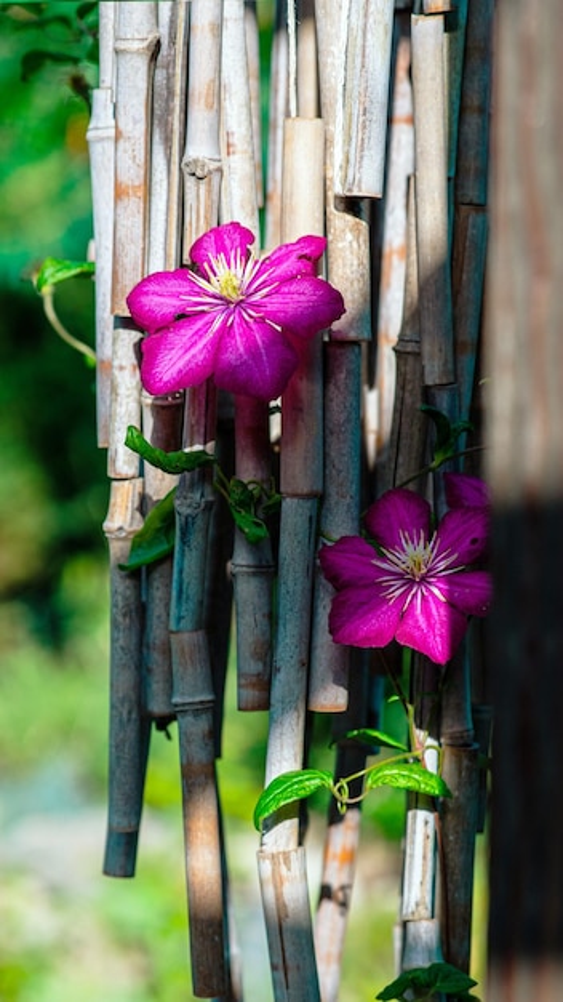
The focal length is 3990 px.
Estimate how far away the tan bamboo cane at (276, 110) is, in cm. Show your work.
Endpoints: (282, 0), (272, 249)
Real size ~ 14.9 cm
Apparent size = sqrt((282 - 272)**2 + (249 - 0)**2) = 249 px
Distance from the camera = focal length * real size / apparent size = 3990 * 14.9 / 249 = 238.8 cm
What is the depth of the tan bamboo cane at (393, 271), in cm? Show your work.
Endpoints: (407, 36), (379, 455)
Real size ~ 24.6 cm
Apparent size = sqrt((407 - 379)**2 + (455 - 36)**2) = 420 px
Distance from the camera = focal length * real size / apparent size = 3990 * 24.6 / 420 = 233.7 cm
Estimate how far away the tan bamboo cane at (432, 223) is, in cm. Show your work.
Endpoints: (430, 13), (434, 387)
Real size ~ 20.8 cm
Apparent size = sqrt((434 - 430)**2 + (387 - 13)**2) = 374 px
Distance from the camera = focal length * real size / apparent size = 3990 * 20.8 / 374 = 221.9 cm
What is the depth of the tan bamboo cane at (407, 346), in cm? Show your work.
Endpoints: (412, 177), (385, 487)
Real size ~ 17.6 cm
Apparent size = sqrt((412 - 385)**2 + (487 - 177)**2) = 311 px
Distance from the camera = focal length * real size / apparent size = 3990 * 17.6 / 311 = 225.8 cm
